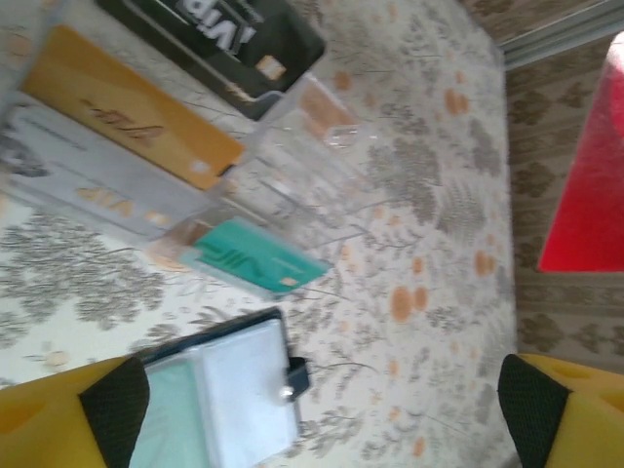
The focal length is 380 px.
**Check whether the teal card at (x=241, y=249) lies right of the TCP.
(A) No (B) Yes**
A

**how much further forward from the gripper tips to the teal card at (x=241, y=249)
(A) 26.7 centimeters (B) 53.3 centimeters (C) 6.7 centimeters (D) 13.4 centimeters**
D

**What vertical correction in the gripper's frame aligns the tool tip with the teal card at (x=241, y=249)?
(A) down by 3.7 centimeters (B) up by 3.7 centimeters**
A

